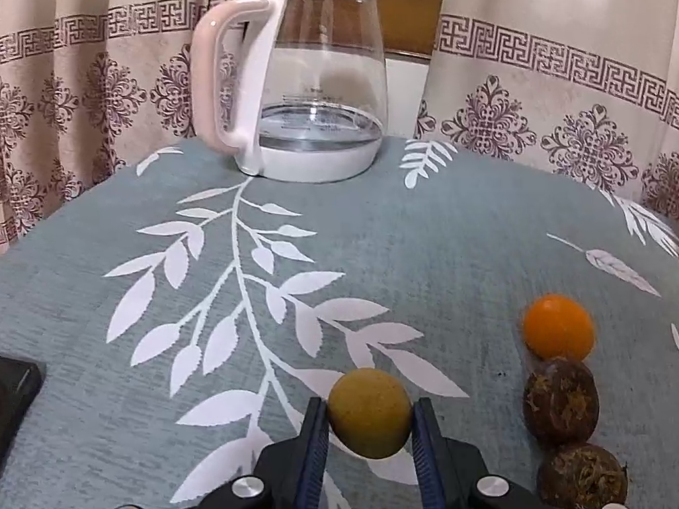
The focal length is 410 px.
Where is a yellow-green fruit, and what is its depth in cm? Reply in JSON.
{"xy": [369, 408], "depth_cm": 11.4}
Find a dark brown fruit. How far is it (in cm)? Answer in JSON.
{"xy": [582, 477], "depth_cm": 13.4}
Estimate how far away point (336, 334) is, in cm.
20.2
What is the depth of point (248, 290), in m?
0.217
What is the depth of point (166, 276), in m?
0.213
